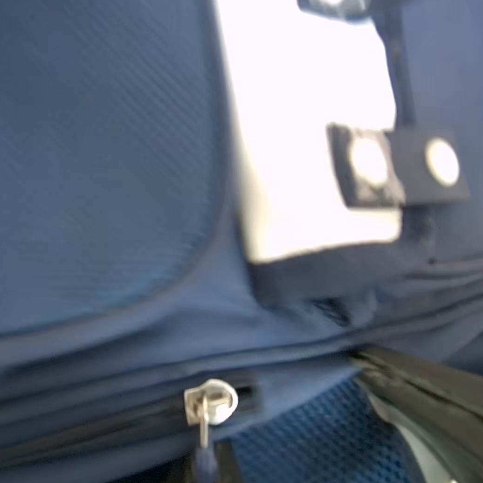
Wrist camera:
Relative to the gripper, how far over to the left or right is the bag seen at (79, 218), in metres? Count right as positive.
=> -0.023
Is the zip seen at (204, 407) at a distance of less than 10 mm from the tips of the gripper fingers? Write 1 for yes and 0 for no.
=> 0
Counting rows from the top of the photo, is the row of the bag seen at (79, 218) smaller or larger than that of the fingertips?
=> smaller
